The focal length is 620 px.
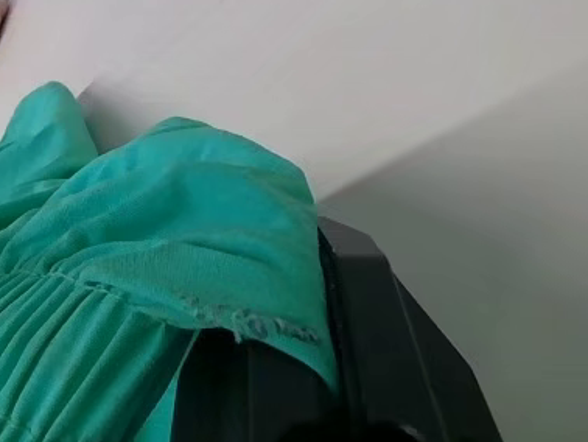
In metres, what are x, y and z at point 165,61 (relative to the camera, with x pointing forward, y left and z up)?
(0.322, 0.069, 0.086)

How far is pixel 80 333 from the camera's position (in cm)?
7.6

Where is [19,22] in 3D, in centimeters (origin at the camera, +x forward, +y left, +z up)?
(61.7, 29.1, 21.1)

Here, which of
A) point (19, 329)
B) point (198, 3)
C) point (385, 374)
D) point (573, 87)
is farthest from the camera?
point (198, 3)

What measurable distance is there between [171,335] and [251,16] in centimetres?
22.7

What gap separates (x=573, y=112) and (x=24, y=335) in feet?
0.426

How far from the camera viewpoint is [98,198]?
0.126 m

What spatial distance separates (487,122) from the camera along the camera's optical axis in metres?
0.165

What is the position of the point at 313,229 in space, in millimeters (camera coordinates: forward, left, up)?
(81, -2, -1)

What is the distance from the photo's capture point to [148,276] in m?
0.071

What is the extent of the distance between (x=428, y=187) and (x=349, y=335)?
4.42 inches

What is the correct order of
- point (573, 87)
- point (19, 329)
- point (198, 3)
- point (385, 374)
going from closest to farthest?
point (385, 374) → point (19, 329) → point (573, 87) → point (198, 3)

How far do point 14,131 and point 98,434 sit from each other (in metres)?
0.322

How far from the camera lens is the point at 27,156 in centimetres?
31.7

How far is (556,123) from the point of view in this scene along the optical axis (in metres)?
0.152

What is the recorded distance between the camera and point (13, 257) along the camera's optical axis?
0.451ft

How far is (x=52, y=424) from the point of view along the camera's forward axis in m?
0.069

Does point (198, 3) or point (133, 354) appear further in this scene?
point (198, 3)

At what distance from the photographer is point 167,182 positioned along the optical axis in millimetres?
99

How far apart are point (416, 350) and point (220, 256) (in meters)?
0.024

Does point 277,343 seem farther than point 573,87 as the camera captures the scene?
No

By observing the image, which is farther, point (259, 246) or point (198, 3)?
point (198, 3)
